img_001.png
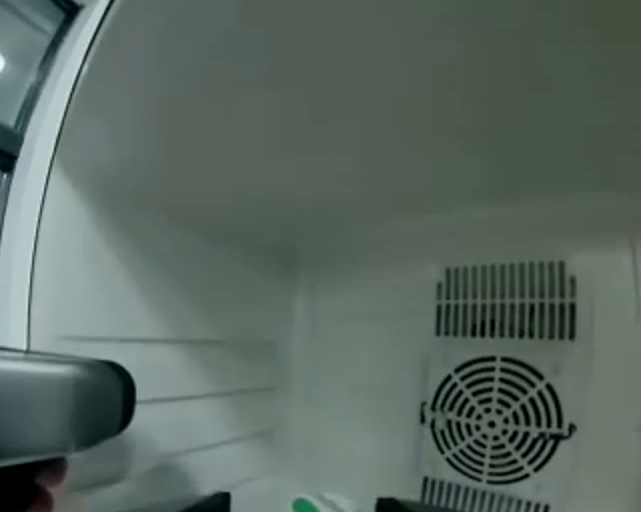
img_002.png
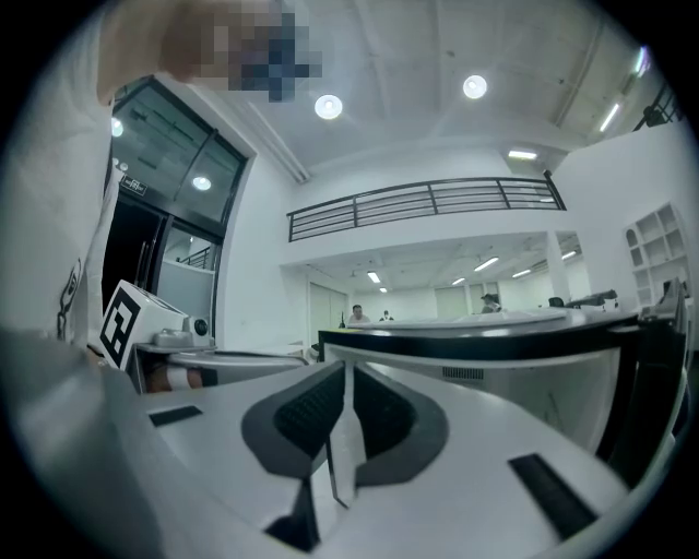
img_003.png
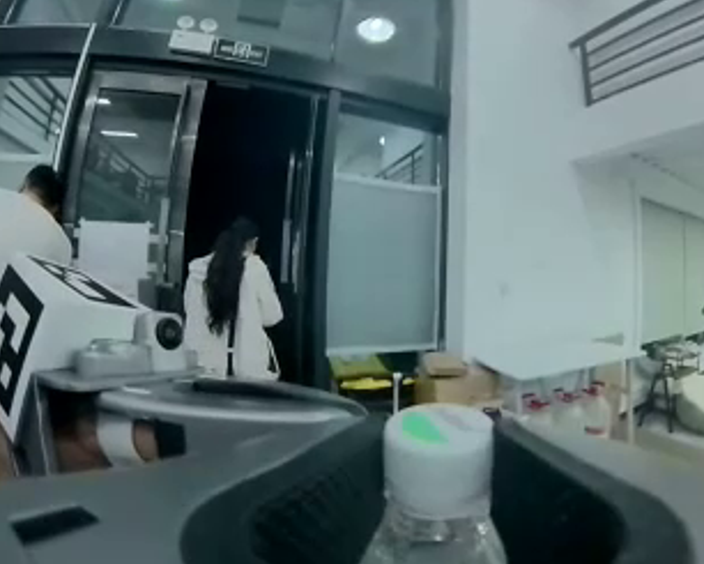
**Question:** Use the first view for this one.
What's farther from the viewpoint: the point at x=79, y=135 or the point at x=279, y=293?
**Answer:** the point at x=279, y=293

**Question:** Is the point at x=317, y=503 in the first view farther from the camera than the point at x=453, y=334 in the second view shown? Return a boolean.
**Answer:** true

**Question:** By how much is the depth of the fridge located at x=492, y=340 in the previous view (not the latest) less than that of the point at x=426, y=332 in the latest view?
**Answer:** 2475 millimetres

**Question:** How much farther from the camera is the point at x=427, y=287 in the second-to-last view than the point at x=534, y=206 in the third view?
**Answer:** 3977 millimetres

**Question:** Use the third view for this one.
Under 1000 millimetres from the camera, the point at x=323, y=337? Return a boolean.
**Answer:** false

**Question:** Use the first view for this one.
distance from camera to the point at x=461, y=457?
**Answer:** 151 millimetres

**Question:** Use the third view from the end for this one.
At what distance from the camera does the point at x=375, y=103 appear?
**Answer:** 126 millimetres

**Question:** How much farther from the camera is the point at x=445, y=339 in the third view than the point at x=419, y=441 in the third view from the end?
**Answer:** 2365 millimetres

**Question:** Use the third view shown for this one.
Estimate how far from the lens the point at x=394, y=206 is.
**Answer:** 2471 millimetres

